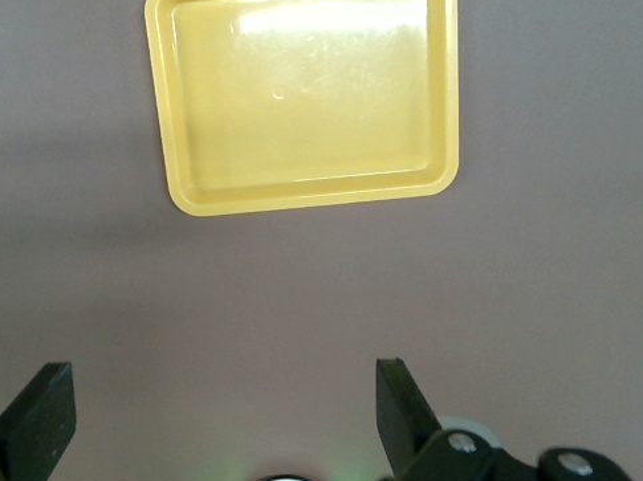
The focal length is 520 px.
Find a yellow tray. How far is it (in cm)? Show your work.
Pixel: (170, 166)
Opposite edges: (155, 100), (458, 71)
Size in pixels = sqrt((458 - 155)^2 + (100 - 71)^2) = 304 px
Real size: about 33.6 cm
Distance = focal length * real size / size in pixels = 520 * 33.6 / 304 = 57.5 cm
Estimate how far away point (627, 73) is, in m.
0.58
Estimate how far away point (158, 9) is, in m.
0.55
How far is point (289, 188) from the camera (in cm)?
60.6
